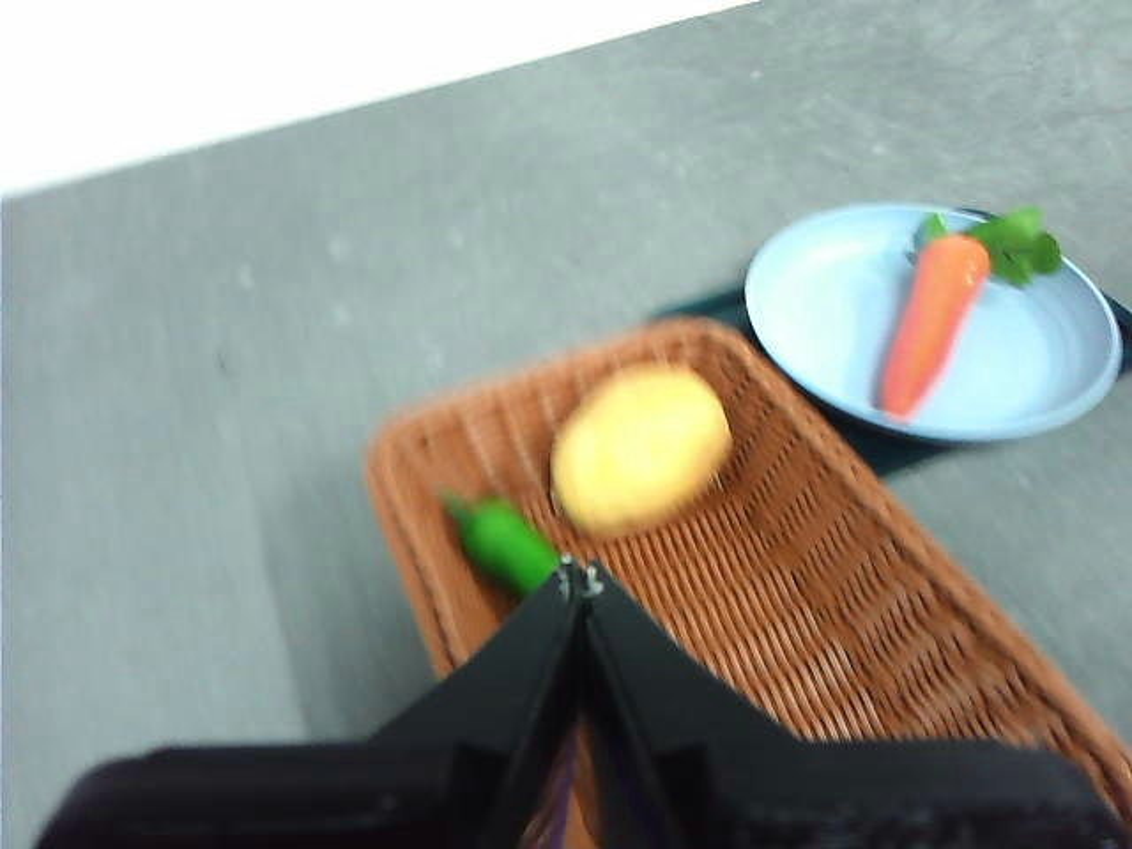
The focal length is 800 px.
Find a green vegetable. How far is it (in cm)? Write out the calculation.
Position in the image: (501, 543)
Edge pixels: (471, 561), (518, 514)
Size in the image = √((518 − 471)² + (561 − 514)²) = 66 px
Real size ≈ 3.0 cm
Distance = focal length × real size ÷ size in the image = 800 × 3.0 ÷ 66 = 36.4 cm
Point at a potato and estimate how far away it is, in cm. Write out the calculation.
Position in the image: (646, 441)
Edge pixels: (560, 505), (713, 390)
Size in the image = √((713 − 560)² + (505 − 390)²) = 191 px
Real size ≈ 8.9 cm
Distance = focal length × real size ÷ size in the image = 800 × 8.9 ÷ 191 = 37.3 cm
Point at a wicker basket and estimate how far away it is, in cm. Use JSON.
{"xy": [796, 579], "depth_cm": 36.8}
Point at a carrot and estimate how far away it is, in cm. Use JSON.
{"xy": [1009, 246], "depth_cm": 48.3}
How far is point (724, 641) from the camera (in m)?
0.350
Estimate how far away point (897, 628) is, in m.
0.327
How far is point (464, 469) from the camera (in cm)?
39.3
